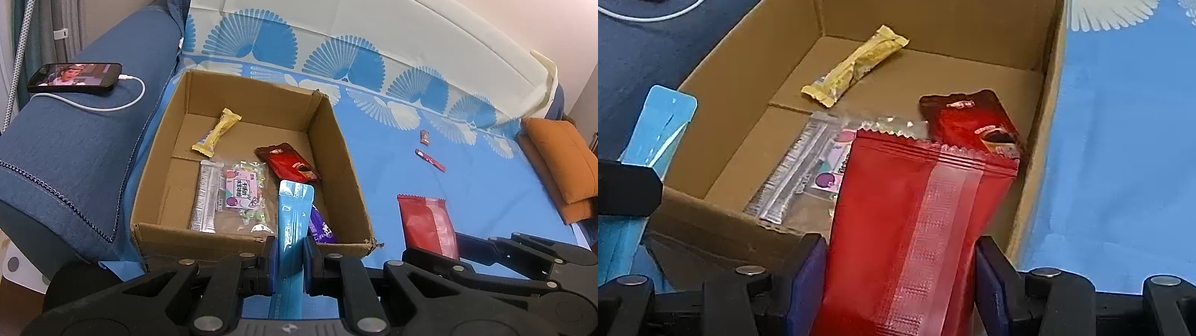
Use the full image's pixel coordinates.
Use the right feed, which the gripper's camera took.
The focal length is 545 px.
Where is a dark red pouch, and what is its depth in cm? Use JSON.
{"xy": [966, 118], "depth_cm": 50.8}
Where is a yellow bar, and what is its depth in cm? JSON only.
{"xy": [858, 64], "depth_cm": 55.9}
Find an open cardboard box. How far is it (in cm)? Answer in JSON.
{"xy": [1049, 85], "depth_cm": 40.5}
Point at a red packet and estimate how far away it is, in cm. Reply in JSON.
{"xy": [916, 244], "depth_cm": 14.0}
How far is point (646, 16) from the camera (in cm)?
48.8
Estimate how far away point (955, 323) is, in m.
0.125
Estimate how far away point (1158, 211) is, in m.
0.454
